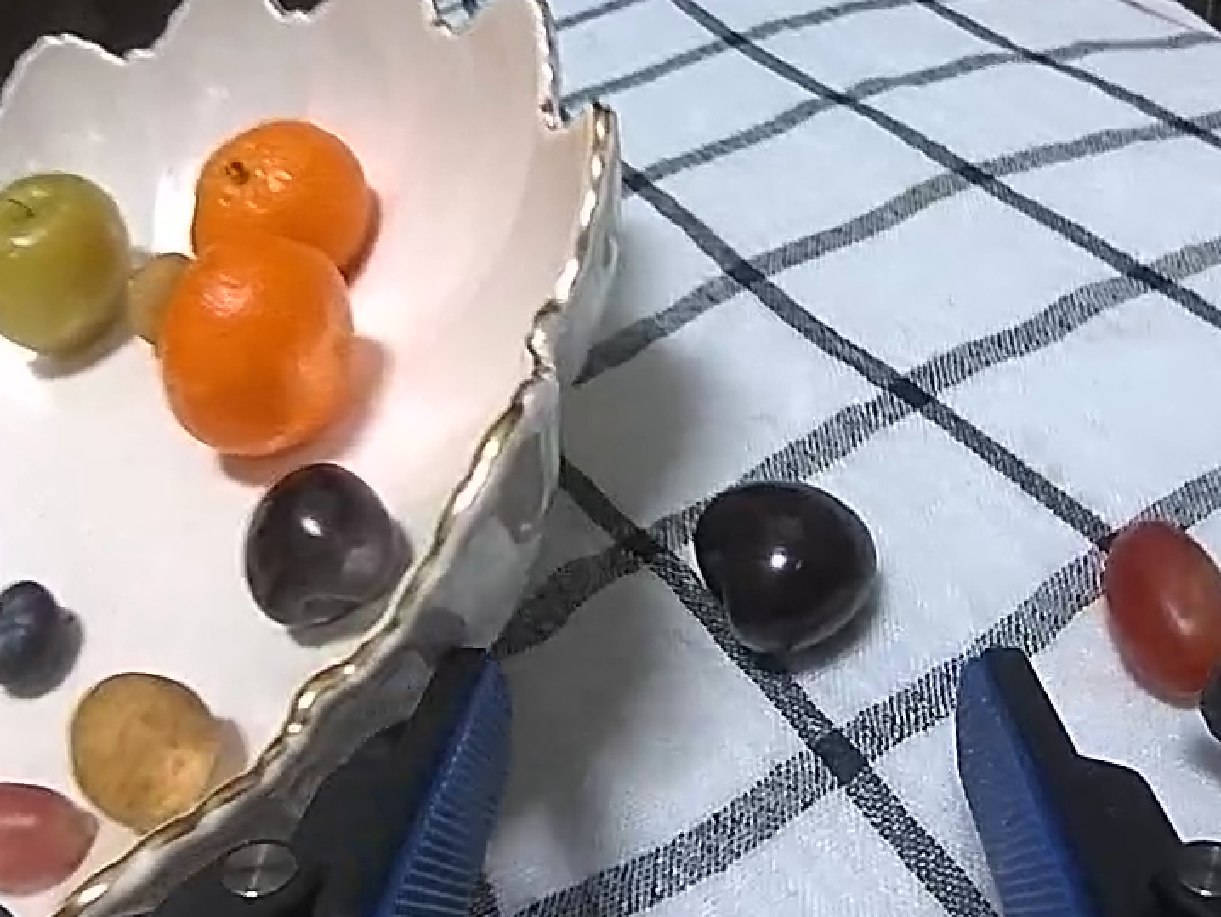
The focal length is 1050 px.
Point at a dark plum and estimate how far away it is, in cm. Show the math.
Pixel: (788, 555)
Endpoints: (751, 484), (827, 638)
Size in the image = √((827 − 751)² + (638 − 484)²) = 172 px
Actual size ≈ 2.6 cm
Depth = focal length × actual size ÷ size in the image = 1050 × 2.6 ÷ 172 = 15.9 cm
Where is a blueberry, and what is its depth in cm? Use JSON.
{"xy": [22, 647], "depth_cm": 16.0}
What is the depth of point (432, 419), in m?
0.200
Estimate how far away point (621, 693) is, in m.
0.164
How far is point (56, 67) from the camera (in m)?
0.254
